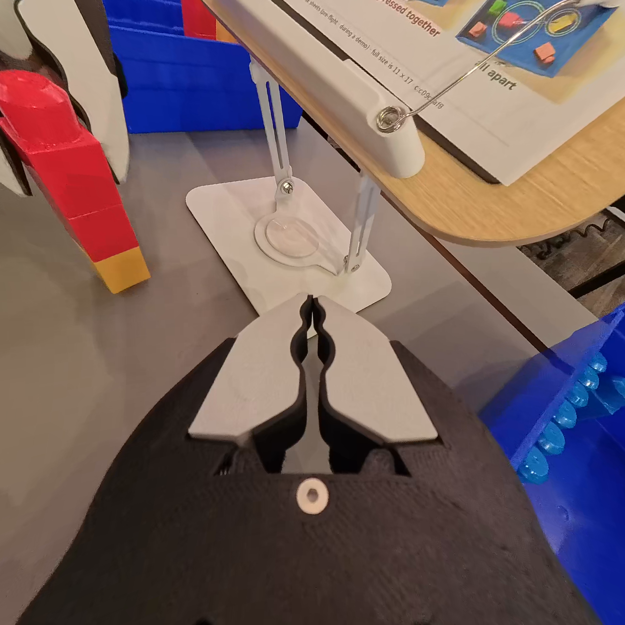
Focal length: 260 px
Q1. Need the closer of the spot at (591, 477) and the spot at (175, 343) to the camera.
[A] the spot at (591, 477)
[B] the spot at (175, 343)
A1. B

Q2. Of the spot at (45, 350) and the spot at (373, 164), which has the smaller depth?
[A] the spot at (373, 164)
[B] the spot at (45, 350)
A2. A

Q3. Tell me the distance from the viewpoint to the spot at (361, 40).
[A] 78 millimetres
[B] 140 millimetres
A3. B

Q4. Estimate the distance between the camera and the spot at (100, 122).
[A] 148 millimetres
[B] 52 millimetres
[C] 88 millimetres
[D] 31 millimetres
A4. A

Q5. Tell me the distance from the viewpoint to the spot at (163, 365).
[A] 201 millimetres
[B] 391 millimetres
A5. A

